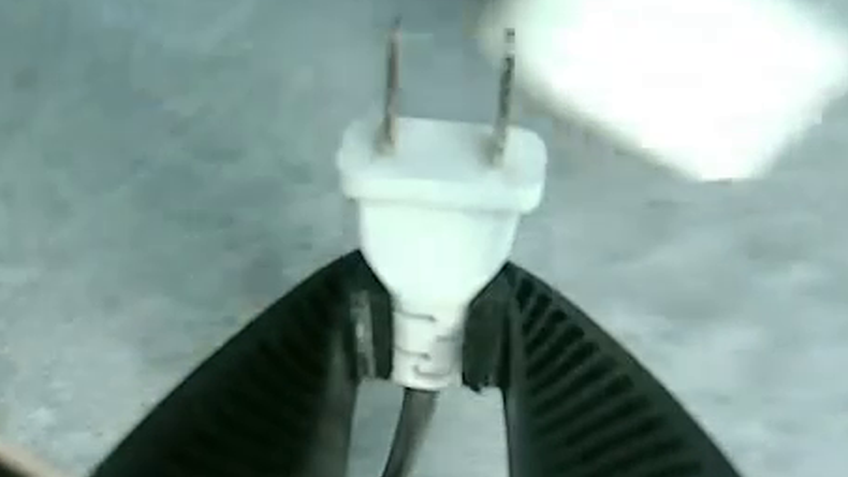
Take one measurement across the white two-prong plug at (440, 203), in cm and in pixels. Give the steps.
True size ≈ 2.5 cm
Edge pixels: (360, 224), (543, 177)
Apparent size = √((543 − 360)² + (224 − 177)²) = 189 px
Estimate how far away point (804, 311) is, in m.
0.168
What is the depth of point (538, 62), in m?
0.125
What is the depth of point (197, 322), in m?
0.177
